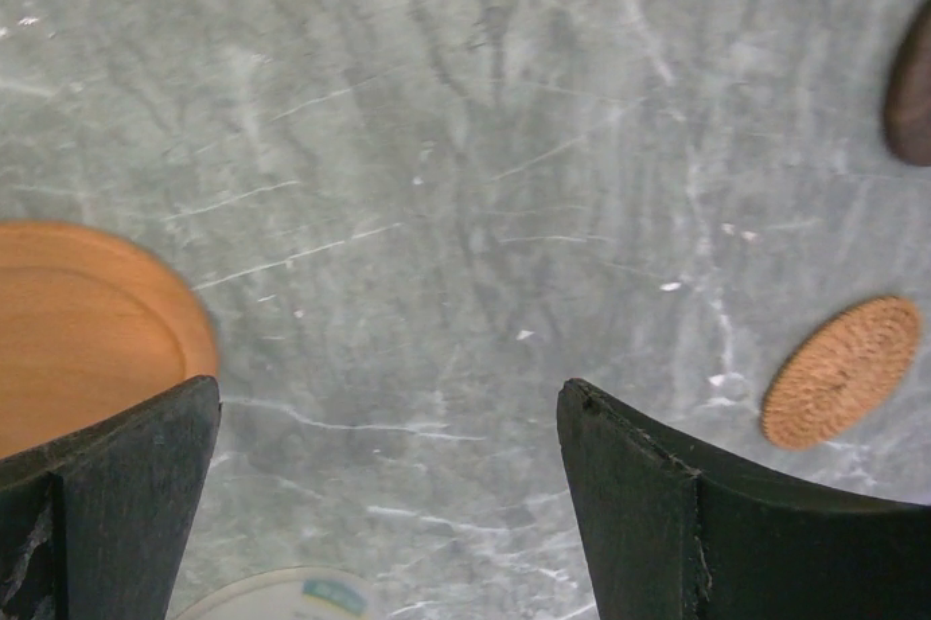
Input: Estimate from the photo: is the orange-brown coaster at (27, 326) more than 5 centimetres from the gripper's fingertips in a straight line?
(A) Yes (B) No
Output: A
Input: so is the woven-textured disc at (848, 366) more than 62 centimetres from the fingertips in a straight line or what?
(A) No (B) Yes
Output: A
